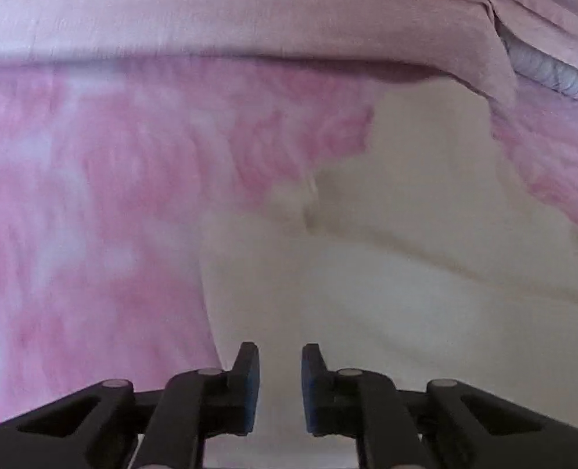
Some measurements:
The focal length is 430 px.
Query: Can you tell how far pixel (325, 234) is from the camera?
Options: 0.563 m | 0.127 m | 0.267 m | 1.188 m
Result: 0.267 m
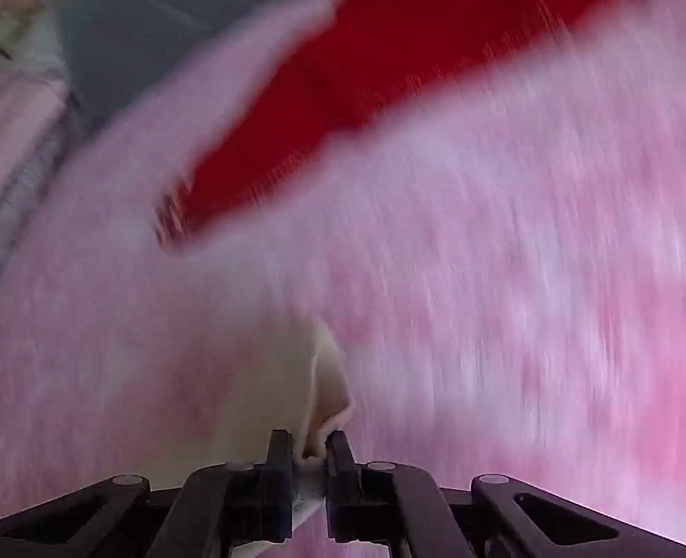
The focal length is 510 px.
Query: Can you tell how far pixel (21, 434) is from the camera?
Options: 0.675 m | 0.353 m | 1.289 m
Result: 0.353 m
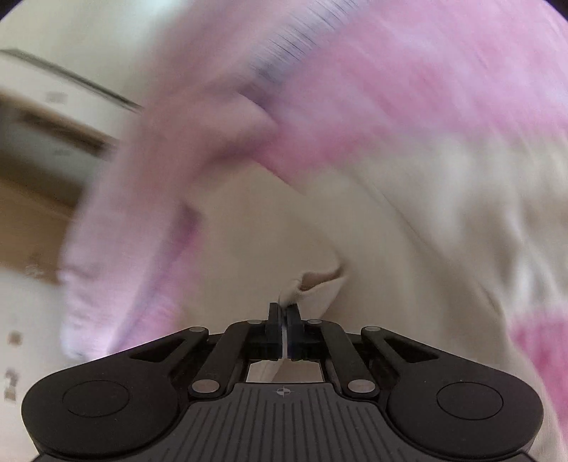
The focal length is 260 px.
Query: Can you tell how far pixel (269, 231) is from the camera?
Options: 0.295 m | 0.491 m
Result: 0.295 m
